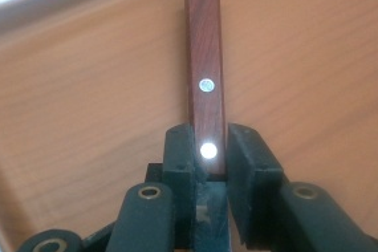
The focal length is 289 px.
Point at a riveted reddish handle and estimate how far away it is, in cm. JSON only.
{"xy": [205, 65], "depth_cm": 10.7}
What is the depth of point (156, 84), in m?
0.133
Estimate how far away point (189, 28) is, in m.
0.111
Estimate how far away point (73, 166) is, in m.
0.114
